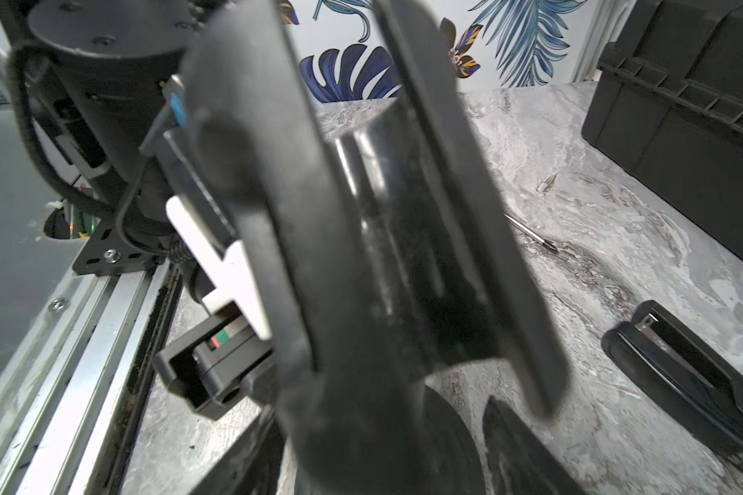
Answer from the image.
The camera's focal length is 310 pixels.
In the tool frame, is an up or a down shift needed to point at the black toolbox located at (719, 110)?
up
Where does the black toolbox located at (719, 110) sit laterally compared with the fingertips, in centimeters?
31.7 cm to the right
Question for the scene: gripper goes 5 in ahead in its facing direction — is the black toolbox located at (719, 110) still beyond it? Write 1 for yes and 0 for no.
1
